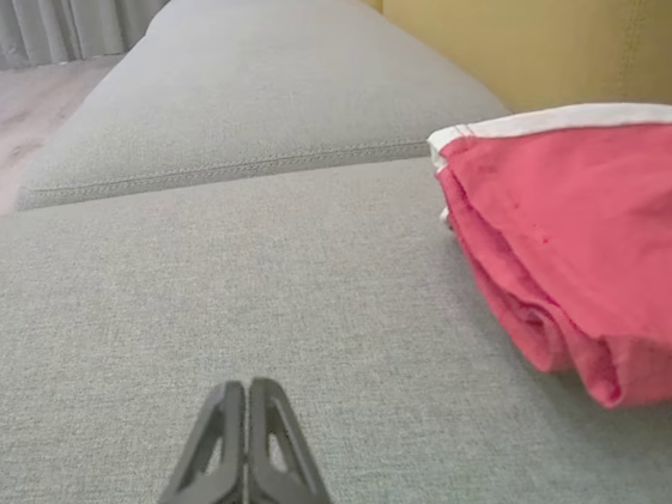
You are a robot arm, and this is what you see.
(1) What's farther from the viewpoint: the point at <579, 190> or the point at <102, 290>?
Solution: The point at <102, 290> is the more distant one.
(2) Tell me the distance from the camera to the point at <649, 502>. [inches]
Solution: Estimated at 7.0 in.
(3) Camera distance of the point at <10, 366>? [inches]
Solution: 9.0 in.
(4) Tell me whether the point at <445, 436> is closer to the camera than the point at <76, 192>.
Solution: Yes.
(5) What's the z-distance of the point at <88, 348> from the camera? [inches]
Solution: Close to 9.4 in.
(6) If I drew a straight line from the point at <579, 190> to the point at <445, 436>, how long would it be? [inches]
Solution: approx 4.3 in
